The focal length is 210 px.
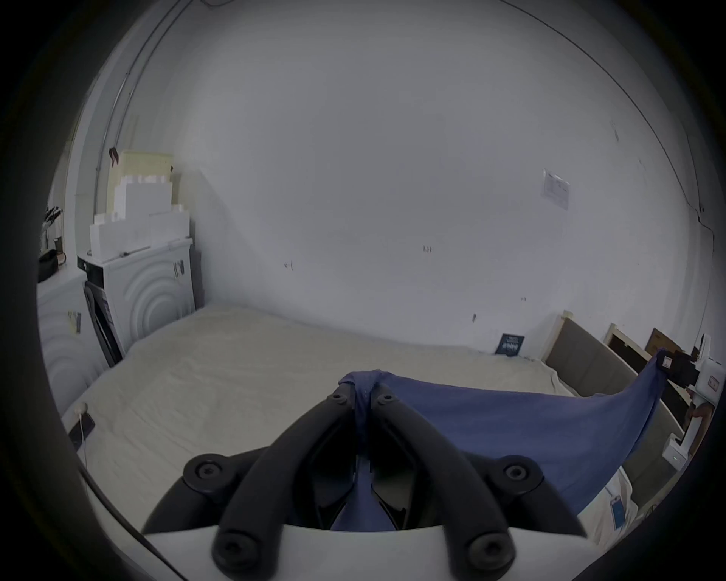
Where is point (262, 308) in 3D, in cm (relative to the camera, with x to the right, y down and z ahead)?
(-56.6, 9.6, 111.3)

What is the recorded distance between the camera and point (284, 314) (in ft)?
3.634

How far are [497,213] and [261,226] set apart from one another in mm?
1150

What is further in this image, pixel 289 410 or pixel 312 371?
pixel 312 371

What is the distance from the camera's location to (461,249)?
91.6cm

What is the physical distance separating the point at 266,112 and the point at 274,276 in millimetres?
884

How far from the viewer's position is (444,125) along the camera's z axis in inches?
28.92

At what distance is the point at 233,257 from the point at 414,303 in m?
1.003

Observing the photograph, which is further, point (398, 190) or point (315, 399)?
point (398, 190)

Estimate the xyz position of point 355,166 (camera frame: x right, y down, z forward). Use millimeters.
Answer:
(-36, -550, 847)

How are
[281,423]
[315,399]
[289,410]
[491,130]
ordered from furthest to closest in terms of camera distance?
1. [491,130]
2. [315,399]
3. [289,410]
4. [281,423]

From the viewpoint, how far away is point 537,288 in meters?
0.923

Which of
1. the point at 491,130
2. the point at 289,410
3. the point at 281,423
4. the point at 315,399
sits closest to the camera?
the point at 281,423

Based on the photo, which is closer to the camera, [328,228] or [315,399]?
[315,399]

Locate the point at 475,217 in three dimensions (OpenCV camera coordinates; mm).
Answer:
(510, -339, 861)

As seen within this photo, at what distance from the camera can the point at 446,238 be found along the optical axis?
2.978ft

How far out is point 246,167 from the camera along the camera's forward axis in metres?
0.877

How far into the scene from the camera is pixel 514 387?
743mm

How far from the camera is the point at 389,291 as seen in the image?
1.011m

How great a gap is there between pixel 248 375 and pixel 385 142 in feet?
3.523

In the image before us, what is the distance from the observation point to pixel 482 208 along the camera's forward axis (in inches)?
33.19

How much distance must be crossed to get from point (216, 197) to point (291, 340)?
0.902m

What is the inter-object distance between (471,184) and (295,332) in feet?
3.446
